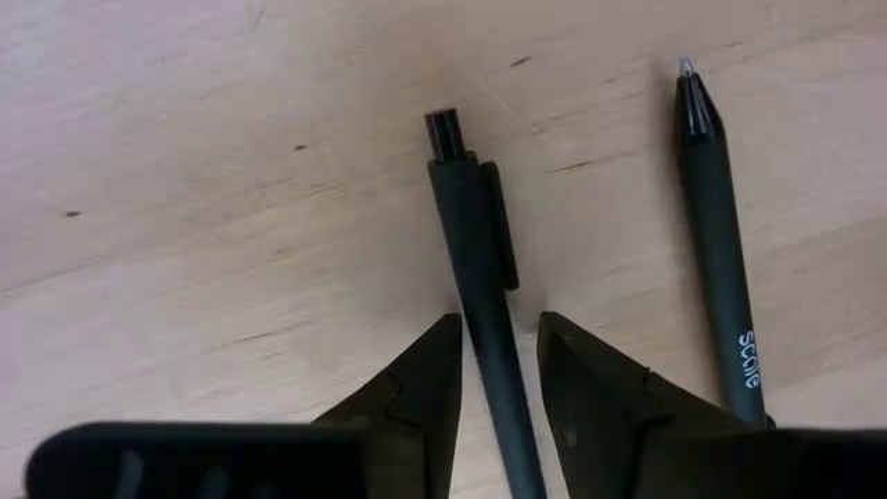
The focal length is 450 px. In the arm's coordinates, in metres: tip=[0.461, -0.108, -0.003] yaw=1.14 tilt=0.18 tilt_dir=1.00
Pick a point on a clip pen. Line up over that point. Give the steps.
Clip pen: pixel (477, 319)
Going straight down, the gripper lands at: (489, 332)
Offset right in the picture ≈ -0.005 m
Offset up in the picture ≈ 0.008 m
Picture right, in the arm's axes = (cos(yaw), sin(yaw)) = (cos(1.14), sin(1.14)) = (0.418, 0.909)
Picture up, in the arm's axes = (-sin(yaw), cos(yaw)) = (-0.909, 0.418)
Move = offset right × picture right + offset up × picture up = -0.005 × (0.418, 0.909) + 0.008 × (-0.909, 0.418) = (-0.009, -0.001) m
Target = tip + move = (0.461, -0.108) + (-0.009, -0.001) = (0.452, -0.109) m
Distance to move = √((-0.009)² + (-0.001)²) = 0.009 m
Lined up already (within 0.02 m)? 0.009 < 0.02, so yes
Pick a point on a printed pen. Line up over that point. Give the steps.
Printed pen: pixel (718, 237)
Going straight down, the gripper lands at: (489, 332)
Offset right in the picture ≈ 0.051 m
Offset up in the picture ≈ 0.025 m
Picture right, in the arm's axes = (cos(yaw), sin(yaw)) = (cos(1.14), sin(1.14)) = (0.418, 0.909)
Picture up, in the arm's axes = (-sin(yaw), cos(yaw)) = (-0.909, 0.418)
Move = offset right × picture right + offset up × picture up = 0.051 × (0.418, 0.909) + 0.025 × (-0.909, 0.418) = (-0.001, 0.057) m
Target = tip + move = (0.461, -0.108) + (-0.001, 0.057) = (0.460, -0.051) m
Distance to move = √((-0.001)² + 0.057²) = 0.057 m
Lined up already (within 0.02 m)? 0.057 ≥ 0.02, so no
